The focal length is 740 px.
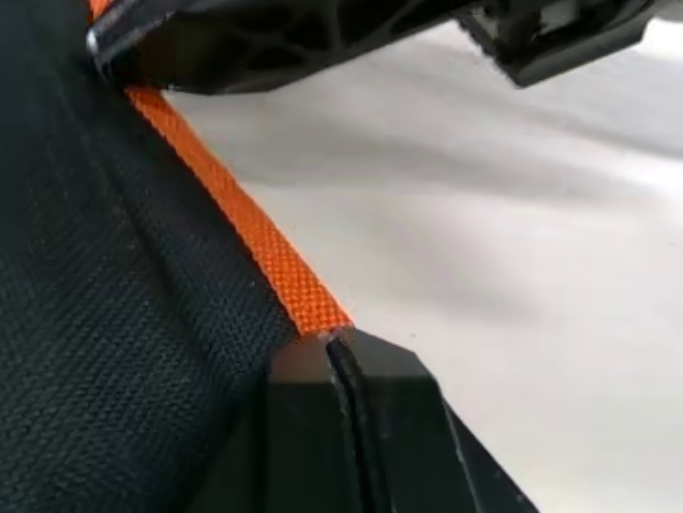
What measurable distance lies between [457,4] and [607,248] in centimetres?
6.9

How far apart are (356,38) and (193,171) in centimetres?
3.7

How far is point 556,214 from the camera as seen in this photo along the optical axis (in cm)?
17.2

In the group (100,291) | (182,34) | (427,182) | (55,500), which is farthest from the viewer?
(427,182)

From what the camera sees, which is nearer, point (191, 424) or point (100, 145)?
point (191, 424)

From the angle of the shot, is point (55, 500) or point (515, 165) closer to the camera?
point (55, 500)

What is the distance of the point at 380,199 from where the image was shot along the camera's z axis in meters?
0.154

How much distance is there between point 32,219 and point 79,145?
0.061ft

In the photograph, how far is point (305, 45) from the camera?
0.130 metres

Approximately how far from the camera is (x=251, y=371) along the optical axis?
98mm

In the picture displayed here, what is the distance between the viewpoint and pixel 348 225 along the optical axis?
5.77 inches

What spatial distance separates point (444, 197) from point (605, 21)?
46 mm

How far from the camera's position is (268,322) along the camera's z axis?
10.5cm

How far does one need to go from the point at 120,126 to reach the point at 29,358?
0.052 meters

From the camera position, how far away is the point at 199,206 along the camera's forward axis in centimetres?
11.5

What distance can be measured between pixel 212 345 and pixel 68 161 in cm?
3.7

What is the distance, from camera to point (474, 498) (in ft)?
0.208

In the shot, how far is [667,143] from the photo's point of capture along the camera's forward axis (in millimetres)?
208

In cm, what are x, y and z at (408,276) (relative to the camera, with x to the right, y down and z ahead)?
(1.2, 0.4, 14.3)

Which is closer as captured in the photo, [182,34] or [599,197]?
[182,34]

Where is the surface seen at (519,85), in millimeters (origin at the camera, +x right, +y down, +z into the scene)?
(33, -32, 143)

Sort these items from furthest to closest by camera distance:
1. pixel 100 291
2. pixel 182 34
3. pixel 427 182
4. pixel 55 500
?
pixel 427 182, pixel 182 34, pixel 100 291, pixel 55 500

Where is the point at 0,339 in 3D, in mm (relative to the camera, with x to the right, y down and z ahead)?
(-40, 10, 83)
